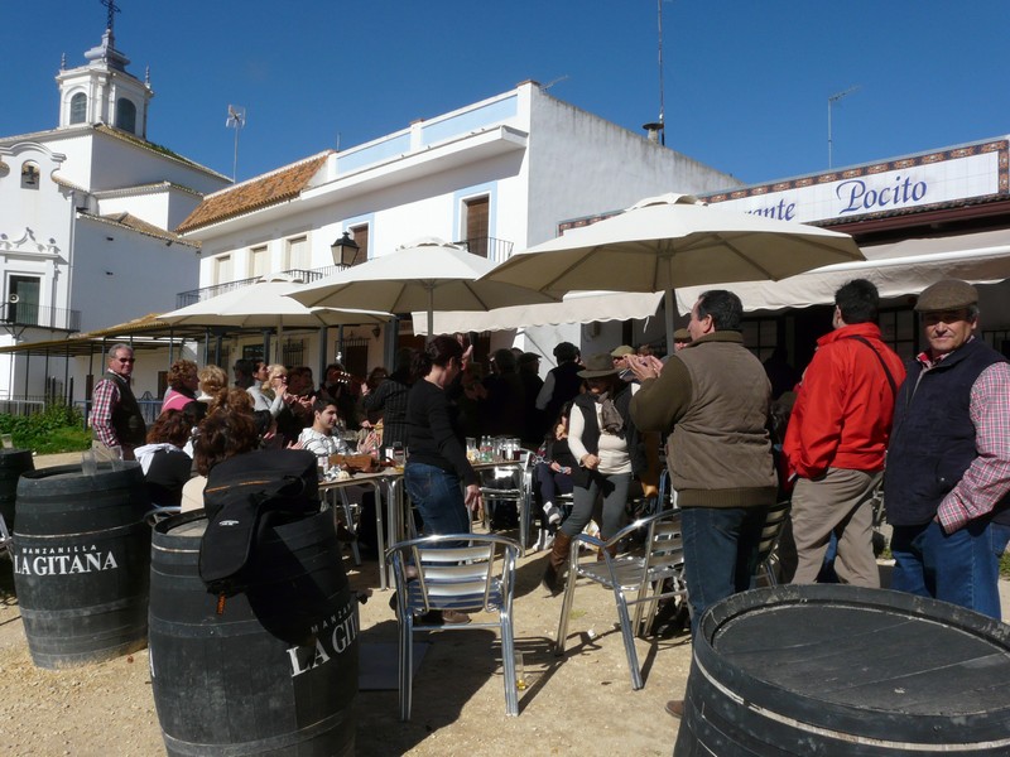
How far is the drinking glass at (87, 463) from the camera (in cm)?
400.0
